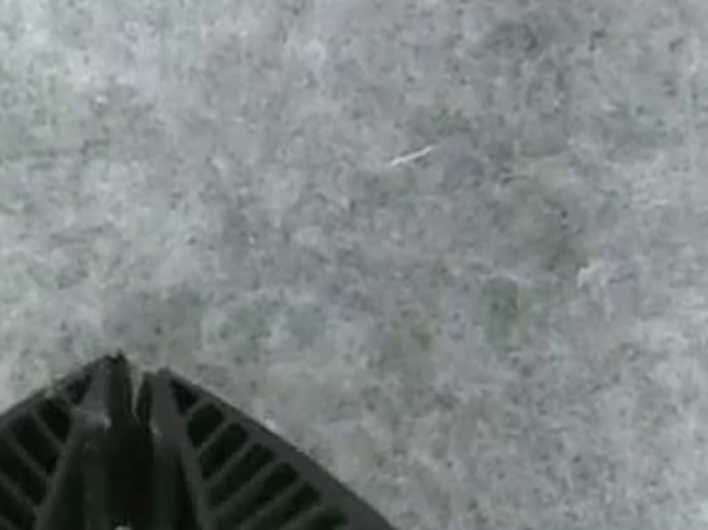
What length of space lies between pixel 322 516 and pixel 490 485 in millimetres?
59

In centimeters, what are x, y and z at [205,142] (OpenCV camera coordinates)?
(-2.0, -1.7, 15.0)

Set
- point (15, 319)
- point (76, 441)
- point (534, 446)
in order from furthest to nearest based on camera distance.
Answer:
point (534, 446) → point (15, 319) → point (76, 441)

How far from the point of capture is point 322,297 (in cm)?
15.3

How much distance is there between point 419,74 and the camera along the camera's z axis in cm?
16.0

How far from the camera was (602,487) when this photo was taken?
0.163m

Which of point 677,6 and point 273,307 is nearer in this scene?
point 273,307

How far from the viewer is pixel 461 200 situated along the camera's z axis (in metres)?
0.160

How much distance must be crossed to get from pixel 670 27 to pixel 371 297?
0.063 m

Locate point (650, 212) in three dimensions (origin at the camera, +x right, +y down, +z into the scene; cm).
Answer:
(4.3, -0.8, 16.9)

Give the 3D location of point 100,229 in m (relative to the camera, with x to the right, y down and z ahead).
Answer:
(-0.034, -0.005, 0.145)

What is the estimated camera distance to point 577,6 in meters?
0.168

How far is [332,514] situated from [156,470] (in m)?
0.023

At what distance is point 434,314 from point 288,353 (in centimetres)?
2.2

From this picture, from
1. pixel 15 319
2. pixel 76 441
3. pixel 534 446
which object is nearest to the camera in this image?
pixel 76 441

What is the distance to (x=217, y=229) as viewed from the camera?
14.9 cm

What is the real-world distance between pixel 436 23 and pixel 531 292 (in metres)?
0.041

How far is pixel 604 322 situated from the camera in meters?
0.166

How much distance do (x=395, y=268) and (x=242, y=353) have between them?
2.5 cm

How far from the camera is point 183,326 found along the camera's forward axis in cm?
14.7

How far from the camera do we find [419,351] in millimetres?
156

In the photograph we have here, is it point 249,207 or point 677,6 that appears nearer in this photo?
point 249,207
